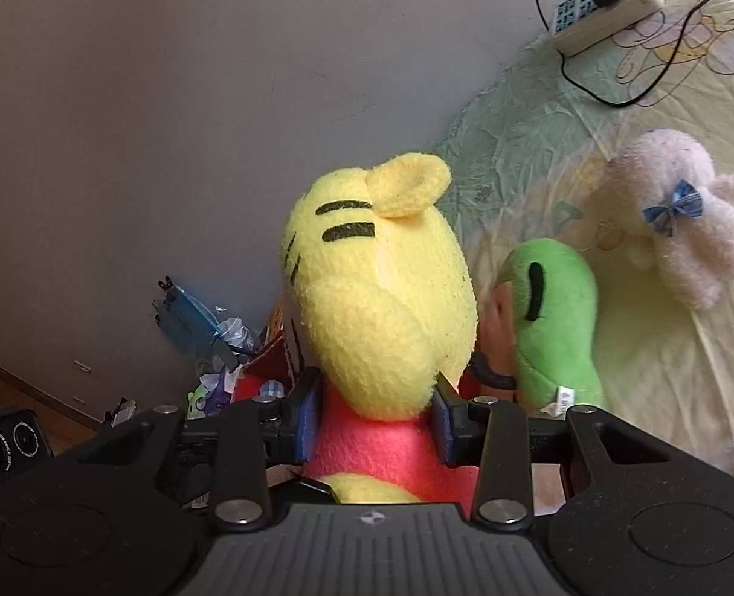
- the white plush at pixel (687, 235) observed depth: 9 in.
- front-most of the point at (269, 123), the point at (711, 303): The point at (711, 303).
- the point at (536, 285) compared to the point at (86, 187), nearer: The point at (536, 285).
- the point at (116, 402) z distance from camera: 80 in.
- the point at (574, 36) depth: 17 in.
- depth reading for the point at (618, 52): 15 in.
